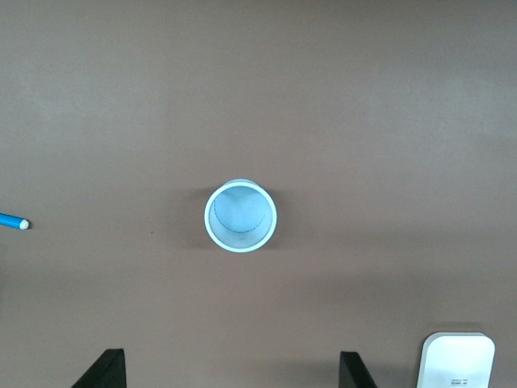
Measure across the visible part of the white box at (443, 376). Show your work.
True size ≈ 12.6 cm
Edges: (418, 372), (488, 384)
Apparent size = √((488 - 418)² + (384 - 372)²) = 71 px
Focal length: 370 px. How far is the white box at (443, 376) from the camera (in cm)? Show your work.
Depth = focal length · true size / apparent size = 370 · 12.6 / 71 = 65.7 cm
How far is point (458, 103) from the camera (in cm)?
53.8
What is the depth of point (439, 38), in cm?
51.8
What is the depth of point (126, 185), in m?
0.534
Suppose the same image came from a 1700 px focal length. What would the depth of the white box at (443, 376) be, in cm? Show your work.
Depth = focal length · true size / apparent size = 1700 · 12.6 / 71 = 301.7 cm
